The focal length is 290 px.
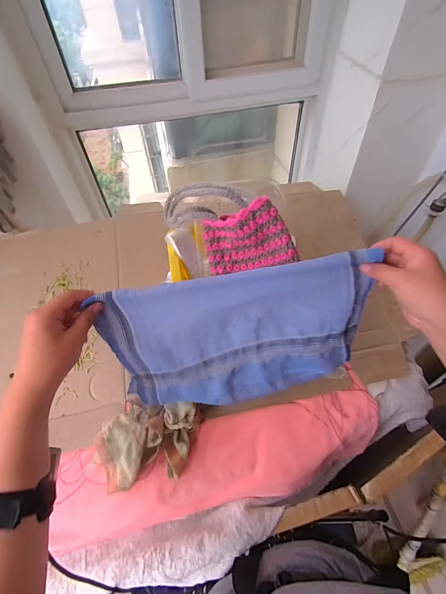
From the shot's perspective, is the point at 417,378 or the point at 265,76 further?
the point at 265,76

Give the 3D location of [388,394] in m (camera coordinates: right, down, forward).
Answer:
(0.290, 0.171, 0.516)

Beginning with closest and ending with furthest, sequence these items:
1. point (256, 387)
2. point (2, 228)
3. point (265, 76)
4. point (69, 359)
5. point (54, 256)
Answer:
point (69, 359) → point (256, 387) → point (54, 256) → point (2, 228) → point (265, 76)

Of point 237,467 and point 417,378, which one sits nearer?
point 237,467

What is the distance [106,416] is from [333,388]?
38.5cm

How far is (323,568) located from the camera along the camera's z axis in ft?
1.168

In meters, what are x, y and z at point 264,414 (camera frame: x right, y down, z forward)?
(0.068, 0.194, 0.484)

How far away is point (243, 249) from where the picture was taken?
1.584 feet

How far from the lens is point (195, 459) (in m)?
0.461

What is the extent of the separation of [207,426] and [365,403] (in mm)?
267

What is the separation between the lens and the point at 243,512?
44.7 centimetres

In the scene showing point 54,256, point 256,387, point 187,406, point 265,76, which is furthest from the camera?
point 265,76

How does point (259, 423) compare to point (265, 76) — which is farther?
point (265, 76)

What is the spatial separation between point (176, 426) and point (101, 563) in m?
0.234

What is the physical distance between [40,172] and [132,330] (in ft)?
2.522

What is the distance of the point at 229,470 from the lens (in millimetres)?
462

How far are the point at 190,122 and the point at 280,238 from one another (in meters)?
1.382

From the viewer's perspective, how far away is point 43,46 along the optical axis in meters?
0.799

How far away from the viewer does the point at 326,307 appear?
0.365m

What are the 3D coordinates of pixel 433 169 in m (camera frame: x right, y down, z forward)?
(0.553, -0.337, 0.775)

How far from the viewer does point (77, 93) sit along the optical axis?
89.7cm

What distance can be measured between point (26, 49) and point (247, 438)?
111.9cm

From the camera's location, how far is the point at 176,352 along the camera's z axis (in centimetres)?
37.1
